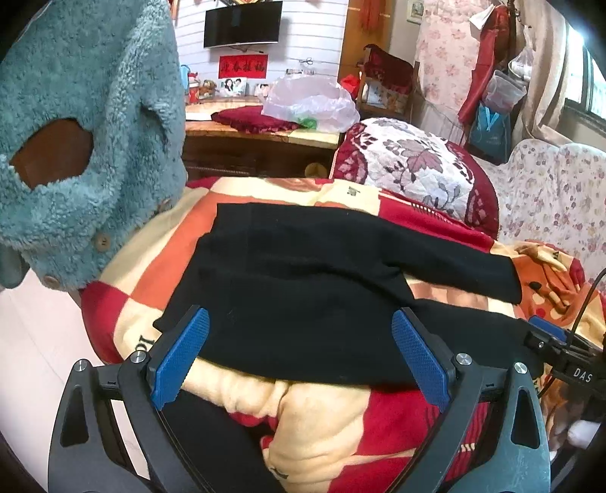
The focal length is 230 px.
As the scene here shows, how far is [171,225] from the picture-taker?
333 millimetres

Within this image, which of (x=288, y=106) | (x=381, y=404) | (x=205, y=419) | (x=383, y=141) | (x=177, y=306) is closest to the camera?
(x=205, y=419)

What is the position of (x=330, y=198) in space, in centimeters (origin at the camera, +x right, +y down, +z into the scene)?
(5.3, -8.8, 40.9)

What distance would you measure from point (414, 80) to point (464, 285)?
1.532 m

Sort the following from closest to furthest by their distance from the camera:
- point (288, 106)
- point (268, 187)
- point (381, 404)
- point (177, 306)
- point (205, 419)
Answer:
point (205, 419), point (381, 404), point (177, 306), point (268, 187), point (288, 106)

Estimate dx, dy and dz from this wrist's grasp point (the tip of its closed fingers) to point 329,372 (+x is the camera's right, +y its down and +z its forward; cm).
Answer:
(2.6, 7.6, 5.5)

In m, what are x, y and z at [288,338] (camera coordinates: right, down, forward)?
(-0.011, 0.084, 0.206)

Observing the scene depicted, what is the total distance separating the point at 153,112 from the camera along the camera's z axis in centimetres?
26.3

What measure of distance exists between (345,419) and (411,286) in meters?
0.207

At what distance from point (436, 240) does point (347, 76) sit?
62.77 inches

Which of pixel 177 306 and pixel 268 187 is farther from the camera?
pixel 268 187

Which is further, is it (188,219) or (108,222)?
(188,219)

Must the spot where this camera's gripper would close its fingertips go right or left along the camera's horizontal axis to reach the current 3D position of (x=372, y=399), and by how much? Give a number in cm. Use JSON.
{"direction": "right", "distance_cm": 7.2}

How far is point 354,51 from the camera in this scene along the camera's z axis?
1335mm

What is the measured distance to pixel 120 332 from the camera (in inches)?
7.67

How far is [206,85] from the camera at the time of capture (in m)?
1.741

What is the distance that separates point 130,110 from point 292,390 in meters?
0.411

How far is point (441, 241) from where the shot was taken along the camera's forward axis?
34.1 cm

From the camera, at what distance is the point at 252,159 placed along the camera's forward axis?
81.5 cm

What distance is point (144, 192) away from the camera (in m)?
0.283

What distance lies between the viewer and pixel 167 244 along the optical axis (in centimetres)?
30.4

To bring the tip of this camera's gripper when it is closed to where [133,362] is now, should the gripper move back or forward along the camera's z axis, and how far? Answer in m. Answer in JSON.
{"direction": "back", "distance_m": 0.069}

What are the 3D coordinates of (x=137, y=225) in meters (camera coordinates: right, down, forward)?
(-0.237, -0.033, 0.278)

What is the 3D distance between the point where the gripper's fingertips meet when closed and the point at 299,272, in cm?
13.9

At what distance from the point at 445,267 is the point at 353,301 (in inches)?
6.82

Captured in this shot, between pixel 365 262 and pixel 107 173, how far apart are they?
371 millimetres

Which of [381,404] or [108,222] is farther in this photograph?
[108,222]
